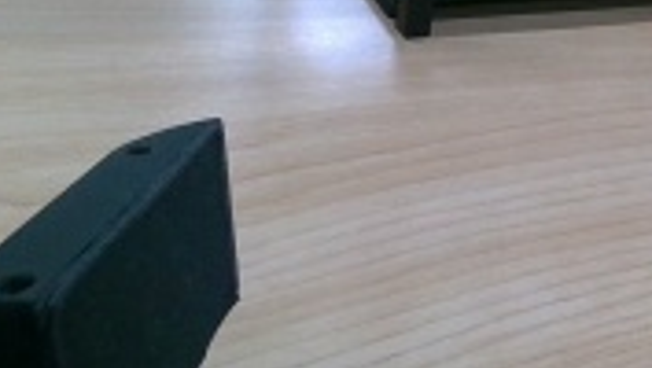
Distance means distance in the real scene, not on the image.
[INFO] spatial distance the point at (373, 27) to the point at (646, 57): 0.102 m
[INFO] the point at (440, 336)–the point at (359, 336) distance: 0.017 m
[INFO] camera depth of the point at (410, 34): 0.277 m
[INFO] the point at (359, 336) camera range: 0.173 m
[INFO] depth separation the point at (440, 336) to the point at (646, 57): 0.105 m
[INFO] viewer distance to the point at (344, 23): 0.286 m
[INFO] 3D distance between the point at (182, 90) and the point at (344, 23): 0.069 m
[INFO] farther item, the point at (373, 27) vs the point at (182, 90): The point at (373, 27)
